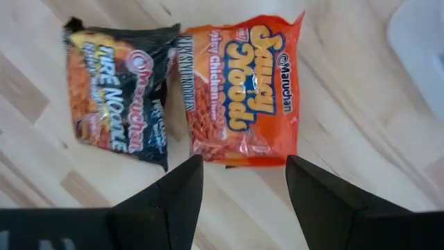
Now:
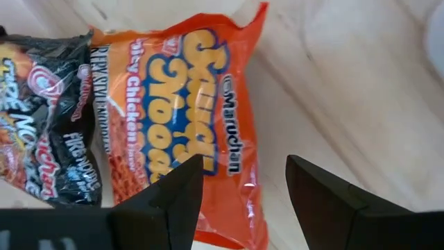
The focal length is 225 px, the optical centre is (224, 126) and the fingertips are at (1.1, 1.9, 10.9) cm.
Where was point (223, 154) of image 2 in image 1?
[279, 102]
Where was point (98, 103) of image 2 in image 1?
[185, 75]
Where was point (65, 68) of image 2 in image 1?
[160, 51]
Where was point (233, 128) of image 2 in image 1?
[287, 85]
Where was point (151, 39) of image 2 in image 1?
[225, 31]
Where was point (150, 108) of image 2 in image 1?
[229, 76]
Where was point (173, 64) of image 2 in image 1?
[244, 47]
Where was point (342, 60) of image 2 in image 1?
[341, 45]
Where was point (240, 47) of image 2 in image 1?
[290, 36]
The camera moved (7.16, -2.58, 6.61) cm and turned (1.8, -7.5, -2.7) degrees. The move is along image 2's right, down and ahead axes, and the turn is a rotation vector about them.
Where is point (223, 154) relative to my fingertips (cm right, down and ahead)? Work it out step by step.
In image 1: (279, 102)
Lens distortion: small
Corrected for the turn = (279, 102) rotated by (-1.8, 7.5, 2.7) degrees = (312, 112)
Parallax in x = 312 - 223 = 89 px
Pixels from centre = 312 - 224 = 88 px
Depth = (focal length * move right - pixels from centre * move ahead) / parallax = (225 * 7.16 - 88 * 6.61) / 89 = (1611 - 581.68) / 89 = 1029.32 / 89 = 11.6 cm
Right of the camera = (x - centre x) * depth / focal length = (223 - 224) * 11.6 / 225 = -0.1 cm
Down from the camera = (y - centre y) * depth / focal length = (154 - 126) * 11.6 / 225 = 1.4 cm
Offset = (right, down, depth) - fingertips = (-0.1, 1.4, 11.6) - (1.1, 1.9, 10.9) = (-1.2, -0.5, 0.7) cm
Between the fingers? maybe
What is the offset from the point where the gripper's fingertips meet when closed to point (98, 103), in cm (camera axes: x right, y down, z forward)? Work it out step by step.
In image 1: (185, 75)
Lens distortion: small
Corrected for the turn = (185, 75) rotated by (-1.8, 7.5, 2.7) degrees = (217, 82)
Parallax in x = 217 - 98 = 119 px
Pixels from centre = 217 - 224 = -7 px
Depth = (focal length * move right - pixels from centre * move ahead) / parallax = (225 * 7.16 - (-7) * 6.61) / 119 = (1611 - (-46.27)) / 119 = 1657.27 / 119 = 13.9 cm
Right of the camera = (x - centre x) * depth / focal length = (98 - 224) * 13.9 / 225 = -7.8 cm
Down from the camera = (y - centre y) * depth / focal length = (103 - 126) * 13.9 / 225 = -1.4 cm
Offset = (right, down, depth) - fingertips = (-7.8, -1.4, 13.9) - (1.1, 1.9, 10.9) = (-8.9, -3.3, 3.0) cm
Between the fingers? no
